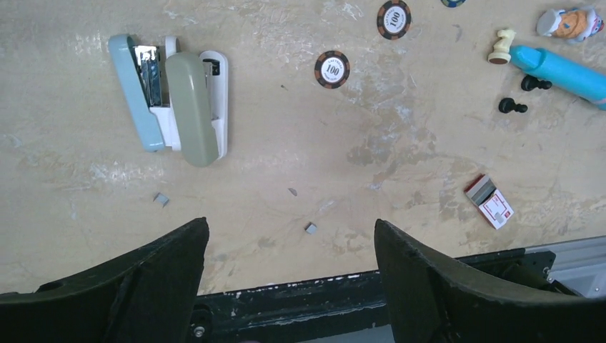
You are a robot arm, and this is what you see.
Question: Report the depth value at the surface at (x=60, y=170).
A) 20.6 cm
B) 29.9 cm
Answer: B

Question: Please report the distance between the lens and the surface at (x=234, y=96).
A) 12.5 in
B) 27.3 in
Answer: A

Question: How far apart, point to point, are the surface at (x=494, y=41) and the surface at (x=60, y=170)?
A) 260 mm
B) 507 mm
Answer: B

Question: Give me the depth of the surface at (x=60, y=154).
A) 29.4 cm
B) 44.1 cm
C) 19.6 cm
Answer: A

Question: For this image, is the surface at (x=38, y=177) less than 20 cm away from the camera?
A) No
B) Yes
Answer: A

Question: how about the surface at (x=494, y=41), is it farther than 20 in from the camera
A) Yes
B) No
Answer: B

